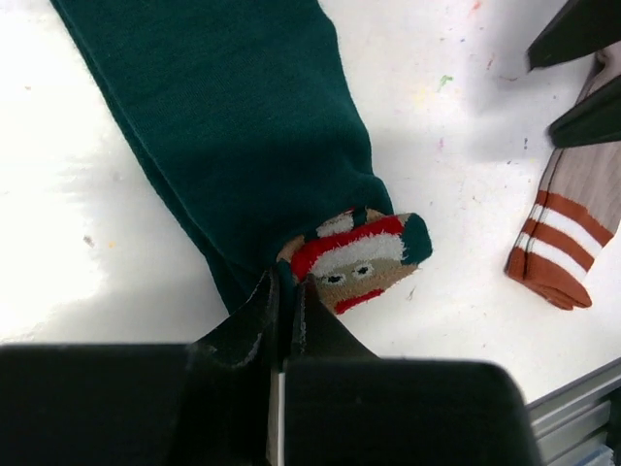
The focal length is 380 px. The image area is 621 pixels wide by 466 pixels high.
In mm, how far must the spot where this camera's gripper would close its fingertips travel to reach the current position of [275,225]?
23

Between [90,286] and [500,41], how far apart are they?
0.218 m

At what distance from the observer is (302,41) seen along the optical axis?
0.147 metres

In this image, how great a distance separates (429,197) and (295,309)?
0.379 ft

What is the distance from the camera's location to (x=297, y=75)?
14.7 cm

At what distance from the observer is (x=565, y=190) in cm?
22.6

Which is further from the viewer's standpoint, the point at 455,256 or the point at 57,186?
the point at 455,256

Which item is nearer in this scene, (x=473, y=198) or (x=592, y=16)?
(x=592, y=16)

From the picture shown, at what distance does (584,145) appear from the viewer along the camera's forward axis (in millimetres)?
144

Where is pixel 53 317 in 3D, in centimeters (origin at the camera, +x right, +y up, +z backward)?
(-8.9, -2.9, -13.2)

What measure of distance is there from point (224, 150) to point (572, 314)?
0.265 m

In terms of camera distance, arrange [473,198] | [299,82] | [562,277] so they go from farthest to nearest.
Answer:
1. [562,277]
2. [473,198]
3. [299,82]

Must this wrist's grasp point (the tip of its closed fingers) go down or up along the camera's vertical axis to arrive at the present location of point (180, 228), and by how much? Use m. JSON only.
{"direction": "up", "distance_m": 0.020}

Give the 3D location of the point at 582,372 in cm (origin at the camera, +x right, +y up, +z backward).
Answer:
(20.8, -10.4, -28.6)

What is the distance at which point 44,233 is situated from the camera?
0.126m

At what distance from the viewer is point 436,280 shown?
204 mm

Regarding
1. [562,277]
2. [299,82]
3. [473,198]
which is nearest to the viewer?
[299,82]

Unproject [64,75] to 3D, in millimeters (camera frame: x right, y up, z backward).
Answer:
(-78, 51, -120)

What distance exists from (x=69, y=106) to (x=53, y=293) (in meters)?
0.064

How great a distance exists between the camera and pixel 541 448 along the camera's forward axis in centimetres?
27.6

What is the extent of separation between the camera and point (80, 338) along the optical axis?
0.136 metres

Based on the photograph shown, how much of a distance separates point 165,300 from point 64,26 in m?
0.097

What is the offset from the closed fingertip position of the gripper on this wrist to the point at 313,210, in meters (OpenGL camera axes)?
(0.008, 0.028, -0.006)

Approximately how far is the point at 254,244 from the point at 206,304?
1.27 inches

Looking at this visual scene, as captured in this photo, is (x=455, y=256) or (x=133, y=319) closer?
(x=133, y=319)

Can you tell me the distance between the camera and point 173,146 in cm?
13.4

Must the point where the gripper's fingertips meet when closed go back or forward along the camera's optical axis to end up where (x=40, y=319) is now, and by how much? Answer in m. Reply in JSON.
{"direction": "back", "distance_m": 0.019}
